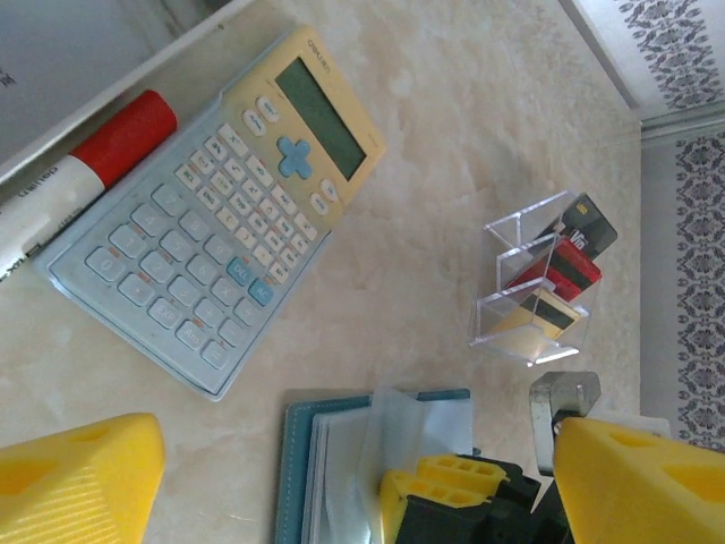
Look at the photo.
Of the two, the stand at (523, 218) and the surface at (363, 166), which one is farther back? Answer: The stand at (523, 218) is the more distant one.
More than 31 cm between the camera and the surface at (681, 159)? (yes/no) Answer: Yes.
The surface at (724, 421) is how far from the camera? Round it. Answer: About 65 cm.
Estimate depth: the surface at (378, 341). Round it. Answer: It's roughly 26 cm from the lens.
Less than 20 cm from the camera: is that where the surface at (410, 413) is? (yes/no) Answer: No.
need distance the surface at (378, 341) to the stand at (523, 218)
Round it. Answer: The distance is about 16 cm.
